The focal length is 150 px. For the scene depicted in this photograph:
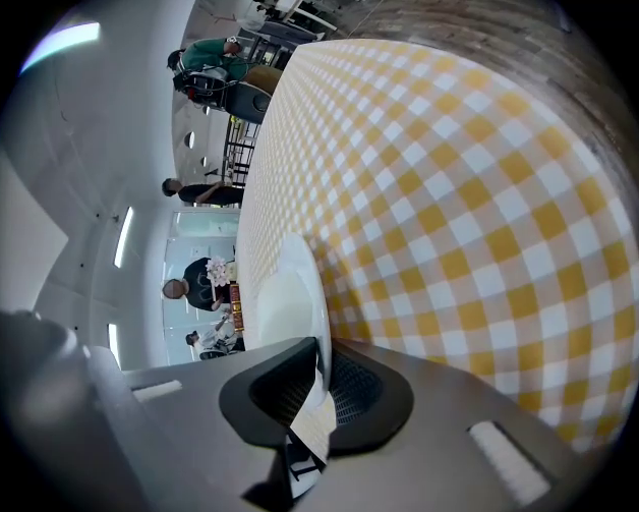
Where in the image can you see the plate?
(291, 292)

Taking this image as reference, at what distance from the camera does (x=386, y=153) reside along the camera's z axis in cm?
7.2

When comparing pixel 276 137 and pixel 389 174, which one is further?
pixel 276 137

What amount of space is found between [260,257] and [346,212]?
10.83 inches

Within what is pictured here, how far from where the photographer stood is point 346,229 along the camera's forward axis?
10.1 centimetres

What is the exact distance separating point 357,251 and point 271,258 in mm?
200

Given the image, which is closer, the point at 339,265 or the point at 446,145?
the point at 446,145

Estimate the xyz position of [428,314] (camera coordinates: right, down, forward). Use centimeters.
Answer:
(4.9, 2.6, 5.7)

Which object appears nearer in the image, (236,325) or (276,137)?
(276,137)

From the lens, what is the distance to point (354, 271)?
0.314ft

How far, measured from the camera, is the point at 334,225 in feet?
0.365

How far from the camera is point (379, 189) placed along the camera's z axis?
3.08 inches

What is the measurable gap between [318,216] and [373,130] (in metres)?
0.075

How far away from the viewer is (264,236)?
0.300 m

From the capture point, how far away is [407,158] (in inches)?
2.45

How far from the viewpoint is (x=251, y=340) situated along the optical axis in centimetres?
58.2

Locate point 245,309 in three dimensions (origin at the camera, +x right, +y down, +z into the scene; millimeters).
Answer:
(-335, 244, 636)

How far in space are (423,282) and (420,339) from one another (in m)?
0.029
